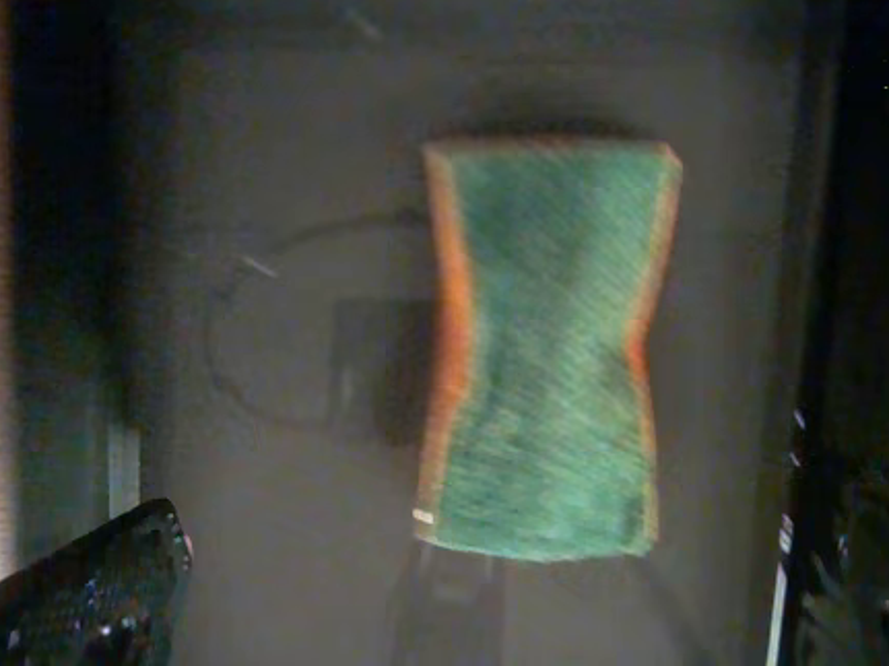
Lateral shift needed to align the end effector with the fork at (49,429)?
I'd need a view that shows the fork, and this one doesn't.
